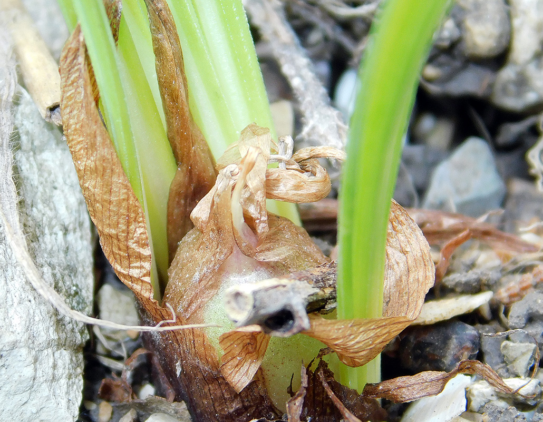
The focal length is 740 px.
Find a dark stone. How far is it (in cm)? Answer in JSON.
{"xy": [438, 346], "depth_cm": 9.0}
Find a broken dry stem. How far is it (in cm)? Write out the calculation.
Position in the image: (283, 301)
Edge pixels: (226, 314), (335, 288)
Size in pixels = √((335 - 226)² + (314 - 288)²) = 112 px
Real size ≈ 1.0 cm
Depth = focal length × real size / size in pixels = 740 × 1.0 / 112 = 6.6 cm
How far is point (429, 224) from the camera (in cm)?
10.8
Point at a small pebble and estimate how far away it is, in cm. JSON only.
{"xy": [519, 356], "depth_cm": 8.8}
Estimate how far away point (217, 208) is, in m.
0.076
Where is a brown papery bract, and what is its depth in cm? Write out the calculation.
Position in the image: (104, 176)
Edge pixels: (67, 41), (145, 306)
Size in pixels = √((145 - 67)² + (306 - 41)²) = 276 px
Real size ≈ 2.9 cm
Depth = focal length × real size / size in pixels = 740 × 2.9 / 276 = 7.8 cm
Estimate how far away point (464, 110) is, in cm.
13.5
